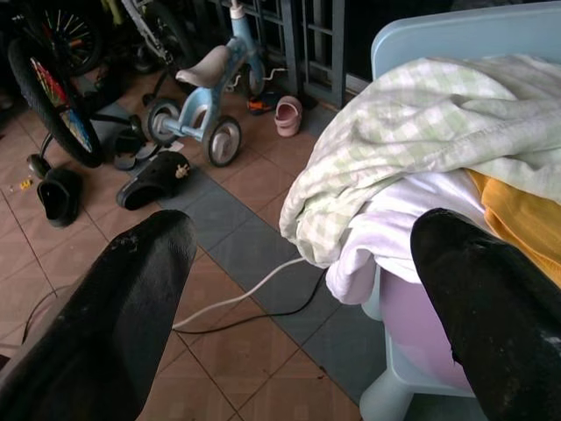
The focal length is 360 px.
How far into the scene is the tricycle, counting from the camera? No need to be exact. Write numbers in words. forty-five inches
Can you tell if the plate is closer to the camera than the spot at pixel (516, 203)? no plate visible
